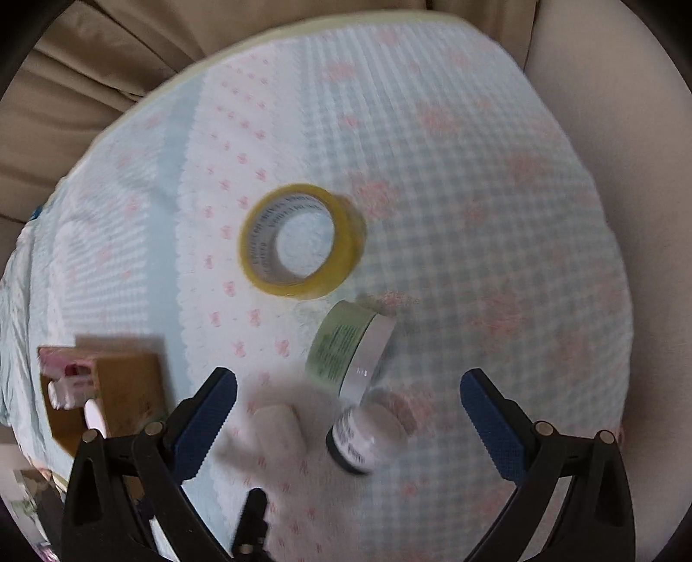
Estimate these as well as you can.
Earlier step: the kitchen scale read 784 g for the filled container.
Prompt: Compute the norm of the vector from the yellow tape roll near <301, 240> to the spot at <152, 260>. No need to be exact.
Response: 19 centimetres

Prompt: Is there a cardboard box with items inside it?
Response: Yes, a cardboard box on the left has items inside it.

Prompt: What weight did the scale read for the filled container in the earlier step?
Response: 784 g

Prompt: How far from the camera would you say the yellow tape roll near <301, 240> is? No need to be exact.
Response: 23 centimetres

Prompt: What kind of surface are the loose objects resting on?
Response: A patterned cloth or bedspread

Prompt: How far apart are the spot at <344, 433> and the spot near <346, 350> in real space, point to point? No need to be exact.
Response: 6 centimetres

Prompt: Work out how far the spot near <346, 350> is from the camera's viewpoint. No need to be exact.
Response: 15 centimetres

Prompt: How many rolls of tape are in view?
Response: One

